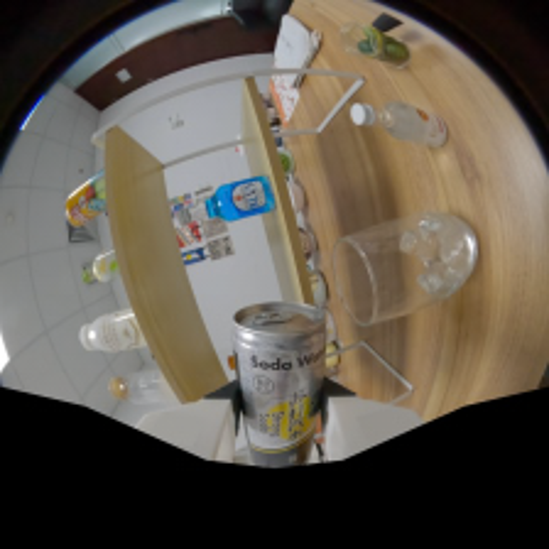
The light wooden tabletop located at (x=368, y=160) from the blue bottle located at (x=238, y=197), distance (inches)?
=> It comes to 8.0 in.
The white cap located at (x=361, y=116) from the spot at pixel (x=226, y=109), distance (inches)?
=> It comes to 93.4 in.
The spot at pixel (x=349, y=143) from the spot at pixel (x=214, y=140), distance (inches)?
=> It comes to 78.9 in.
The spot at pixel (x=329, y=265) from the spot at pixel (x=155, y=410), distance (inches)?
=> It comes to 67.2 in.
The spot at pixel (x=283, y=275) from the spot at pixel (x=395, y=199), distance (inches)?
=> It comes to 7.4 in.
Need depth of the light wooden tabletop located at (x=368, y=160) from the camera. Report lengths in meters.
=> The depth is 0.255 m.
